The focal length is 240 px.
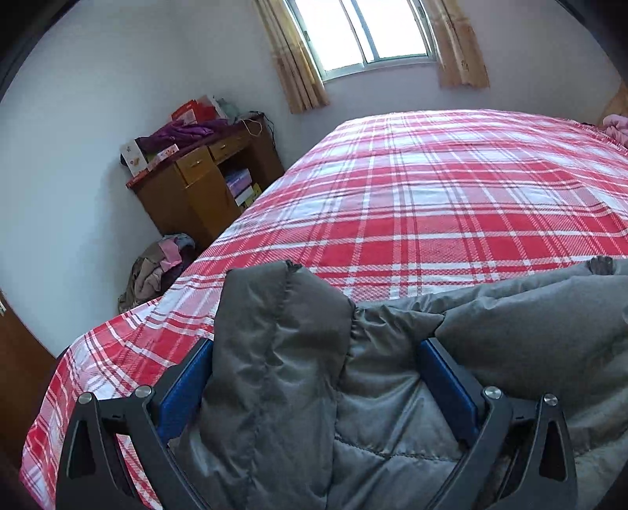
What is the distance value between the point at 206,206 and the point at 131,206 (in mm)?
638

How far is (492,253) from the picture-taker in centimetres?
16.6

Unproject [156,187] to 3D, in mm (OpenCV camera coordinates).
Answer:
(-1000, -518, 1207)

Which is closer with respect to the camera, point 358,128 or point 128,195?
point 358,128

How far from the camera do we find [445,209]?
0.760 ft

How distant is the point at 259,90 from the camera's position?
1.630 metres

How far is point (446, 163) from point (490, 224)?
0.192 metres

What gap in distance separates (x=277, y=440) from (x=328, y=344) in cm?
4.5

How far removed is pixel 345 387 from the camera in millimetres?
94

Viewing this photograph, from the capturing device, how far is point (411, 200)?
264 millimetres

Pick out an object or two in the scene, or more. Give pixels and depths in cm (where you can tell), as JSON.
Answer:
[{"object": "grey padded jacket", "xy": [510, 334]}, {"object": "wooden desk", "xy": [196, 184], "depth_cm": 123.0}]

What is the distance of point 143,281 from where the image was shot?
1.192 metres

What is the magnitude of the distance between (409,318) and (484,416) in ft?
0.199

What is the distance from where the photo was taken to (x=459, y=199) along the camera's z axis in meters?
0.238

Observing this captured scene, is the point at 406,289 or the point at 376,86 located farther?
the point at 376,86

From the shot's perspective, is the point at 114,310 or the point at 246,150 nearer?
the point at 114,310

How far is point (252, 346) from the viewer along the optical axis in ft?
0.297

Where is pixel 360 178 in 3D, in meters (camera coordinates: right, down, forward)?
(0.068, -0.144, 0.358)
